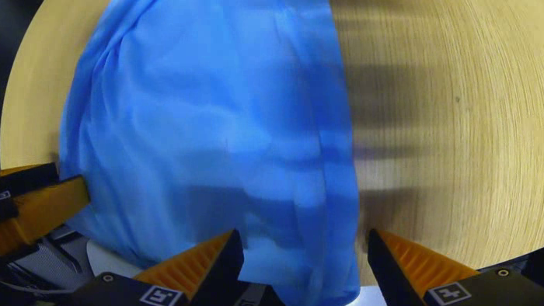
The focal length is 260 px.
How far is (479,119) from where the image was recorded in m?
0.112

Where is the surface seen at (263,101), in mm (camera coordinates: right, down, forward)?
(-5, -33, 137)

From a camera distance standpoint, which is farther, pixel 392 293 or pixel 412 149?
pixel 412 149

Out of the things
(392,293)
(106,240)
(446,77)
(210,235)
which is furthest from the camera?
(106,240)

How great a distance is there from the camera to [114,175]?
17.2 centimetres

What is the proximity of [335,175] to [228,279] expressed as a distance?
0.090 m

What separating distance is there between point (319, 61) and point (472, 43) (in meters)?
0.113

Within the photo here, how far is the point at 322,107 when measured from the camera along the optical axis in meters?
0.128

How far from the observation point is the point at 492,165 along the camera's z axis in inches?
4.30

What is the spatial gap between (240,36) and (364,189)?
5.19 inches

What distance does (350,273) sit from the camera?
0.424ft

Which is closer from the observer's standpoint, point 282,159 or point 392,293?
point 392,293

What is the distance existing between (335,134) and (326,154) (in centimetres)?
1.3

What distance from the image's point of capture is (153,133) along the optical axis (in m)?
0.158

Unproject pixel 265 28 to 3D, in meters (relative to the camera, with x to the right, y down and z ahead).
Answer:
(-0.006, -0.089, 0.139)

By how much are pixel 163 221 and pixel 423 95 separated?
195 millimetres

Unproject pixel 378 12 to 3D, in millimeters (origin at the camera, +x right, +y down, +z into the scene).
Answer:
(69, -105, 129)

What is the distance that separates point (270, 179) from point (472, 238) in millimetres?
138

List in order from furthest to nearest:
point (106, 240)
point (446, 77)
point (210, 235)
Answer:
1. point (106, 240)
2. point (210, 235)
3. point (446, 77)

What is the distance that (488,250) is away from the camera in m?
0.107

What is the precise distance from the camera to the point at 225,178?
14.8 cm

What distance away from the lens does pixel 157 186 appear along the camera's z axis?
0.160m

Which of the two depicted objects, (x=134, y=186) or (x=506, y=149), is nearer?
(x=506, y=149)
